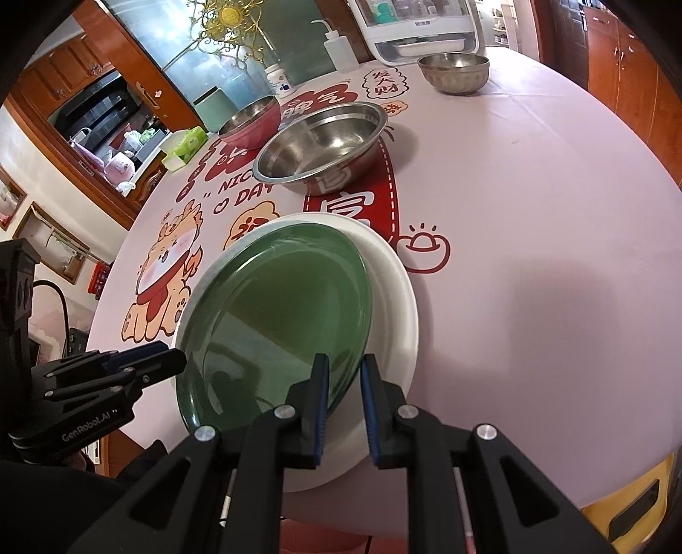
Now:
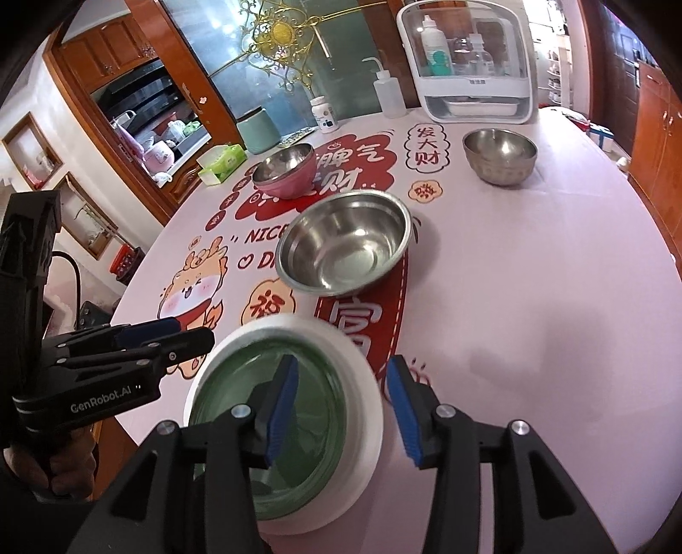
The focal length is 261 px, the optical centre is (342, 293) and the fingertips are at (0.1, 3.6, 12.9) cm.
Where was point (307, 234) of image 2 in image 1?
[286, 148]
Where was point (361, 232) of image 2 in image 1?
[339, 143]
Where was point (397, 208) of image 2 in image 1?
[369, 108]
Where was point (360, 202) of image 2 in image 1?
[333, 117]
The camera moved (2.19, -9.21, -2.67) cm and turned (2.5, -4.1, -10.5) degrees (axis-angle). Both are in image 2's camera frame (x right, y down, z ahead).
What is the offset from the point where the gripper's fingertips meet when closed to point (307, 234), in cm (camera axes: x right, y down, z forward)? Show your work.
Match in image 1: (286, 148)
Lens distortion: too large to triangulate
Depth ~ 31.5 cm
Right of the camera ~ -4.3 cm
Down from the camera ~ -7.3 cm
From the fingertips = (right, down, depth) - fingertips = (-4.3, -7.3, 31.5) - (0.1, 3.6, 12.9) = (-4.4, -10.9, 18.6) cm
If I closed now, would that point be between the fingertips? no
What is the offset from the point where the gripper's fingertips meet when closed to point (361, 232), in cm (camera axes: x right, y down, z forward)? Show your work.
Match in image 1: (339, 143)
Lens distortion: too large to triangulate
Depth ~ 31.5 cm
Right of the camera ~ 2.4 cm
Down from the camera ~ -7.5 cm
From the fingertips = (right, down, depth) - fingertips = (2.4, -7.5, 31.5) - (0.1, 3.6, 12.9) = (2.3, -11.1, 18.6) cm
If I closed now, would that point be between the fingertips? no
